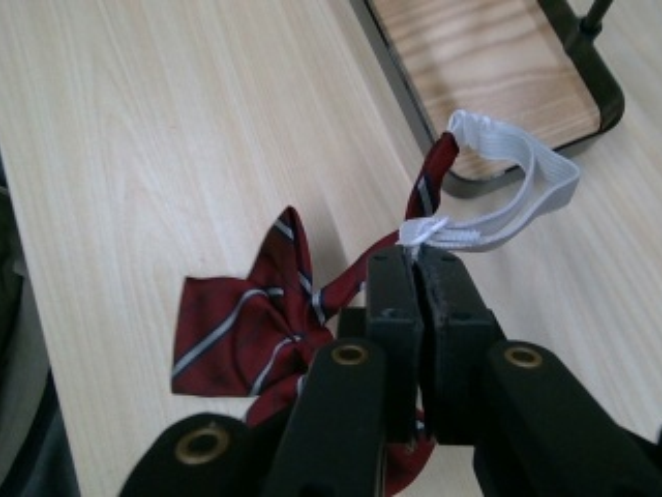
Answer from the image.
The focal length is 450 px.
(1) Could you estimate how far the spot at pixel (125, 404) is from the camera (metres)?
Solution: 0.243
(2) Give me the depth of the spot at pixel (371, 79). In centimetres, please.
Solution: 26.1
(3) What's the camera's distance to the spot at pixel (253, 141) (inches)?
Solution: 10.4
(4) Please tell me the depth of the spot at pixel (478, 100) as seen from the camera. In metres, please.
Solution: 0.242
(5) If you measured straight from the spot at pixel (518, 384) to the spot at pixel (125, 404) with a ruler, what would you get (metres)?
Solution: 0.234
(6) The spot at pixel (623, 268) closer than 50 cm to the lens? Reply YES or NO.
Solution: YES
